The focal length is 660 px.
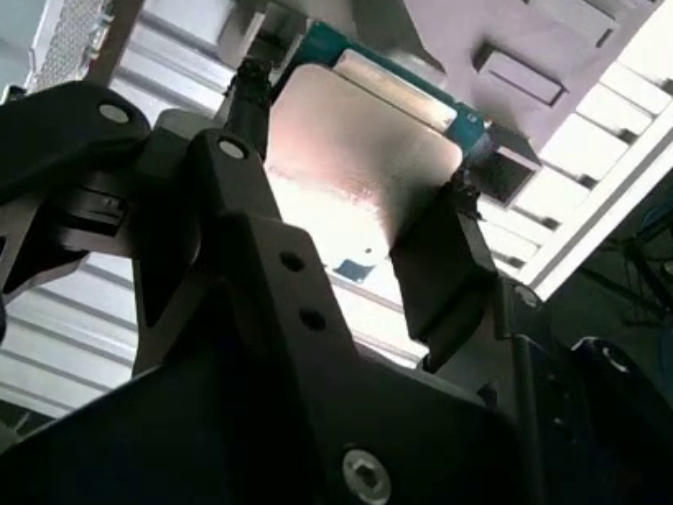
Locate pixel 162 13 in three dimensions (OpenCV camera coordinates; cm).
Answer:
(-10.5, -14.4, 37.9)

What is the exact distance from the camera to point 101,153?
0.308 feet

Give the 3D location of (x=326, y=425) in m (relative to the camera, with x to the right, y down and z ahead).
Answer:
(-0.001, 0.017, 0.066)

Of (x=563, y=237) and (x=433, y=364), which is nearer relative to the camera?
(x=433, y=364)

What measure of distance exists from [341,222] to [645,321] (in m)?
1.678

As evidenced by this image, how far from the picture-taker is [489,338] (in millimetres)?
112

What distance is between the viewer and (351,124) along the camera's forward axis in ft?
0.446

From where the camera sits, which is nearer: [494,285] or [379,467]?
[379,467]

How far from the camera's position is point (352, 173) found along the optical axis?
14.3 cm

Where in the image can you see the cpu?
(356,150)

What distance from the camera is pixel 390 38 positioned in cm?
27.4

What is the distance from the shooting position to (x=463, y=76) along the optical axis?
40.4 centimetres

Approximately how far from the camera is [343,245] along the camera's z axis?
0.507 feet

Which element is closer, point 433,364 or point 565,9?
point 433,364

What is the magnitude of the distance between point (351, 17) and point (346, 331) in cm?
33.5

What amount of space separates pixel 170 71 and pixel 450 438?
0.365 meters

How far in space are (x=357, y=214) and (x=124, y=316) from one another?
0.413m

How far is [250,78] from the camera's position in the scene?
0.137m
